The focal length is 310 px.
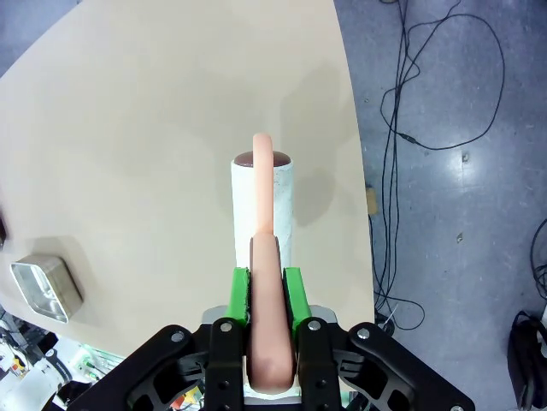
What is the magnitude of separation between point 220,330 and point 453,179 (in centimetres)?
120.5

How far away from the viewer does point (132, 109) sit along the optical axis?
321 millimetres

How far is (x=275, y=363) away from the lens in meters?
0.103

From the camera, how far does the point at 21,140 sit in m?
0.403

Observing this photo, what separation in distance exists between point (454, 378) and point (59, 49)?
6.876 feet

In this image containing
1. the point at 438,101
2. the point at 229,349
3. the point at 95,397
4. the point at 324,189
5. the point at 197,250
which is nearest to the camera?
the point at 95,397

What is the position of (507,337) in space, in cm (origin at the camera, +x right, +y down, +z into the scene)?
(122.8, 67.0, 121.1)

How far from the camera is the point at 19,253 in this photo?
0.539 metres

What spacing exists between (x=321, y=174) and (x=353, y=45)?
0.934 m

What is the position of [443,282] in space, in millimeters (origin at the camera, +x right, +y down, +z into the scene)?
(749, 317, 1220)

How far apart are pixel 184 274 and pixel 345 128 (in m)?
0.269

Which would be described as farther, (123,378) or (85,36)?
(85,36)

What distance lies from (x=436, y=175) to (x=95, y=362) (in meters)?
1.425

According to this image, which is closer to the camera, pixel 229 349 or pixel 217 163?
pixel 229 349

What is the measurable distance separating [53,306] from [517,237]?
160.4cm

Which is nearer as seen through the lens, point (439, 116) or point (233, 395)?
point (233, 395)

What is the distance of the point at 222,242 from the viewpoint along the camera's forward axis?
13.86 inches

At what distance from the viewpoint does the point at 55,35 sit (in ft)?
1.025

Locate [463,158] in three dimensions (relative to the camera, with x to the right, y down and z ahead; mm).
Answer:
(719, -198, 1021)

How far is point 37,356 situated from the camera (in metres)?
1.429

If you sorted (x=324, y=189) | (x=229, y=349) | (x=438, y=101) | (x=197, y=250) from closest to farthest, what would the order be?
(x=229, y=349)
(x=324, y=189)
(x=197, y=250)
(x=438, y=101)

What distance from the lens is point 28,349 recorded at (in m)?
1.396

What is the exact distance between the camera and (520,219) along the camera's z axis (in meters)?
1.016
